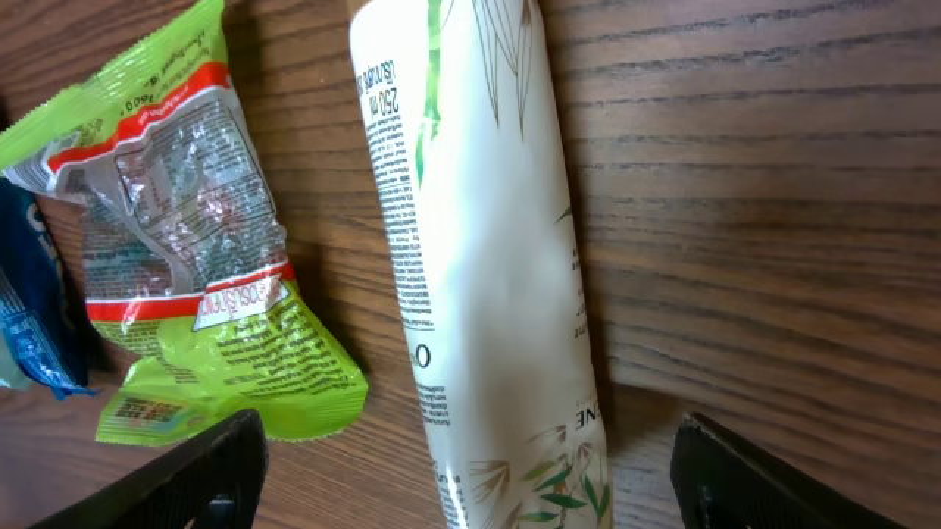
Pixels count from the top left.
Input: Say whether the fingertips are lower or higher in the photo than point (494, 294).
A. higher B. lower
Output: B
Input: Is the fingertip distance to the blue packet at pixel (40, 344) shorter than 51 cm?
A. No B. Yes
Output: B
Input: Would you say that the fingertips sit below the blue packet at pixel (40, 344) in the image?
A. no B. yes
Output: B
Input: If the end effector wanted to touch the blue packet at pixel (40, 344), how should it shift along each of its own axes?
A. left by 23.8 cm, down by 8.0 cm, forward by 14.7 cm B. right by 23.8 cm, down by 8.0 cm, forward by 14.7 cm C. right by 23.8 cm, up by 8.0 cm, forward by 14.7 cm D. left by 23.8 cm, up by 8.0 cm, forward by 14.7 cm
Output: A
